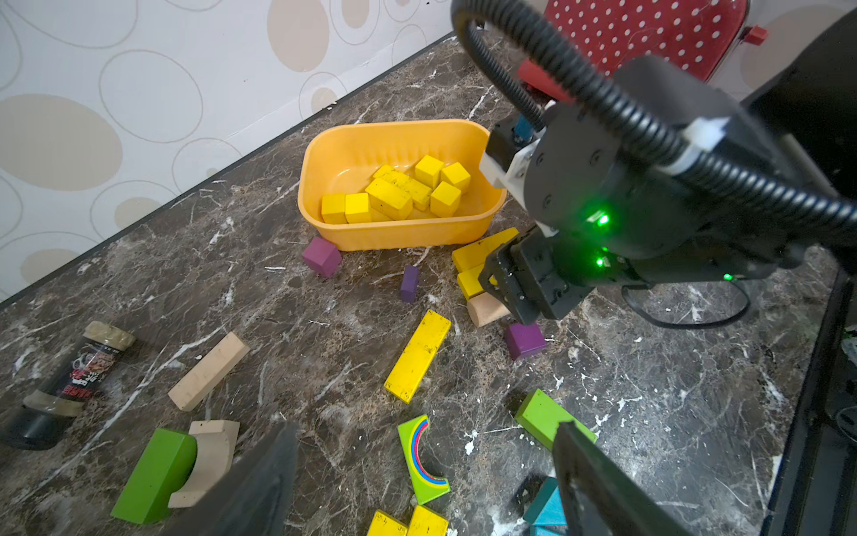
1. With y growing downward, would a filter keeping objects whose y is smaller than the y of the yellow bar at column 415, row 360 keep the green block at column 165, row 466?
no
2. If the green block at column 165, row 466 is pushed straight away from the yellow bar, which way does the green block at column 165, row 466 slide in the image, right or left?
left
3. Assuming grippers parked at each side edge of the image and the closer one picks things up, will the right gripper pick up the green block at column 165, row 466?
no
